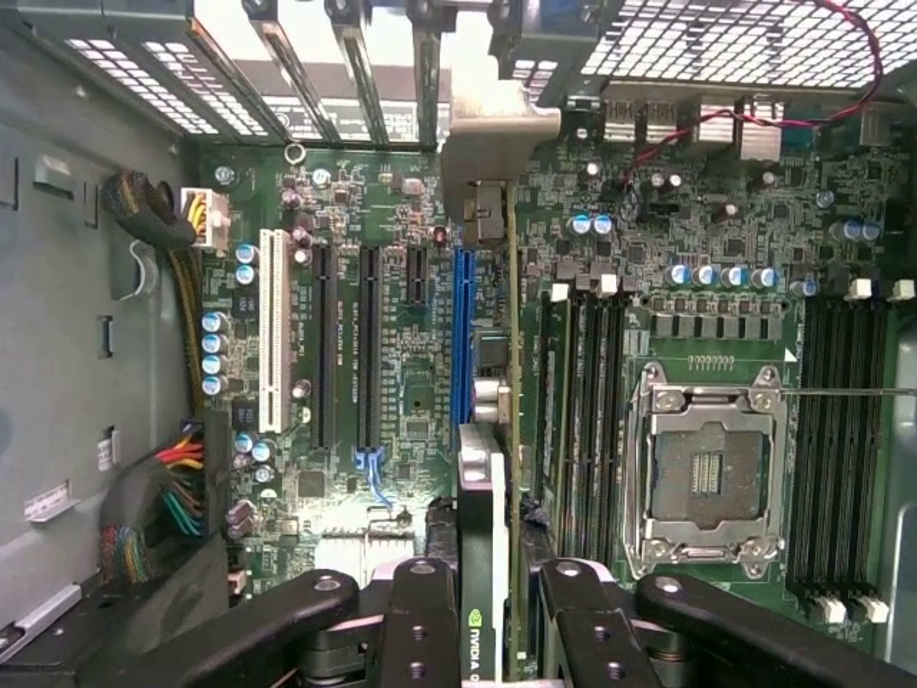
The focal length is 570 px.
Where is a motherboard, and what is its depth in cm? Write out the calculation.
Location: (708, 293)
Opposite edges: (208, 391), (878, 394)
Apparent size = √((878 − 208)² + (394 − 391)²) = 670 px
Real size ≈ 30.9 cm
Depth = focal length × real size ÷ apparent size = 570 × 30.9 ÷ 670 = 26.3 cm
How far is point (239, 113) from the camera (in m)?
0.208
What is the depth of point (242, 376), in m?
0.249
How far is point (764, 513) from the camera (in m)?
0.263
